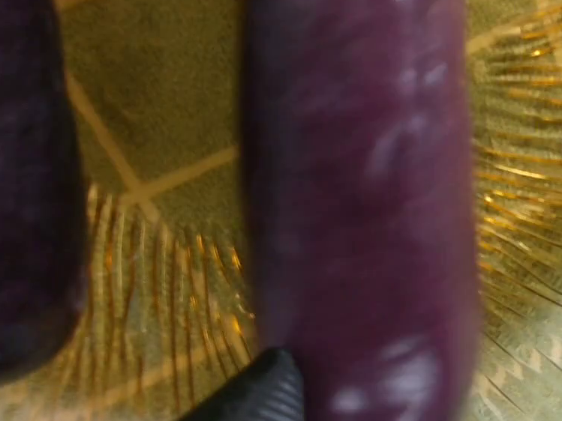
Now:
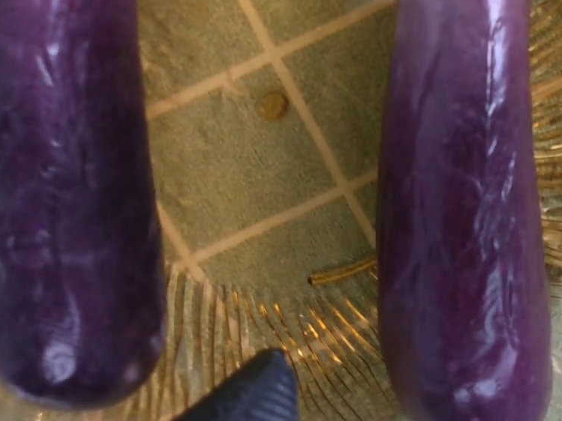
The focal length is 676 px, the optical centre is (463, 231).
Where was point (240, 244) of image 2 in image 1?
[205, 174]
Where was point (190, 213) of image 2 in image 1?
[138, 132]
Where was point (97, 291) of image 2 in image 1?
out of view
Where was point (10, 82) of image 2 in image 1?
out of view
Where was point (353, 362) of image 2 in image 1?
hidden
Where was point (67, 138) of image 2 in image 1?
out of view
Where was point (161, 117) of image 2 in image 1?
out of view
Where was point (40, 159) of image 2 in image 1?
out of view
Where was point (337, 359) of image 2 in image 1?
hidden
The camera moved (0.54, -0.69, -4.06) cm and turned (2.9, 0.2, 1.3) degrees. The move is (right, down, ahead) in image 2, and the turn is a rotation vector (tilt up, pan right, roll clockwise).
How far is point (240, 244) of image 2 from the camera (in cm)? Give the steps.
Match in image 1: (205, 174)
Lens distortion: small
Without the rotation = (205, 174) rotated by (-2.9, -0.2, -1.3) degrees = (202, 214)
Disparity in x = 202 - 240 = -38 px
Pixels from centre = 202 - 463 = -261 px
Depth = (focal length * move right - pixels from centre * move ahead) / disparity = (676 * 0.54 - (-261) * (-4.06)) / (-38) = (365.04 - 1059.66) / (-38) = -694.62 / (-38) = 18.3 cm
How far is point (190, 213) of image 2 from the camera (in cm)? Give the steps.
Match in image 1: (138, 132)
Lens distortion: small
Without the rotation = (138, 132) rotated by (-2.9, -0.2, -1.3) degrees = (135, 174)
Disparity in x = 135 - 190 = -55 px
Pixels from centre = 135 - 463 = -328 px
Depth = (focal length * move right - pixels from centre * move ahead) / disparity = (676 * 0.54 - (-328) * (-4.06)) / (-55) = (365.04 - 1331.68) / (-55) = -966.64 / (-55) = 17.6 cm
